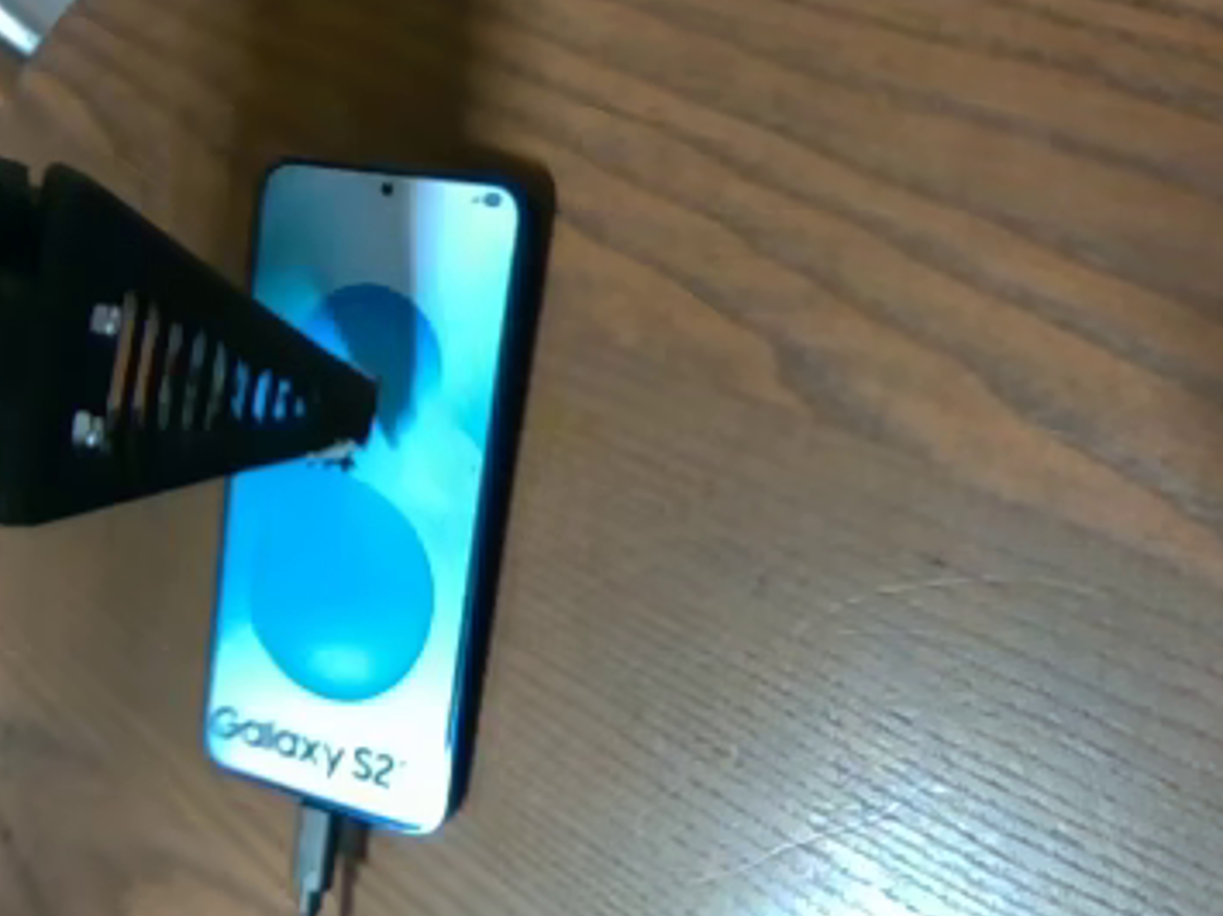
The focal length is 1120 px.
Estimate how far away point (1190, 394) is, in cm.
19.0
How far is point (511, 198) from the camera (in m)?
0.248
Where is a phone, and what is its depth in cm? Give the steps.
Location: (394, 249)
Opposite edges: (339, 806), (409, 173)
Apparent span = √((409 − 339)² + (806 − 173)²) = 637 px
Real span ≈ 15.5 cm
Distance from the camera = focal length × real span ÷ apparent span = 1120 × 15.5 ÷ 637 = 27.3 cm
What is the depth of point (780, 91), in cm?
22.6
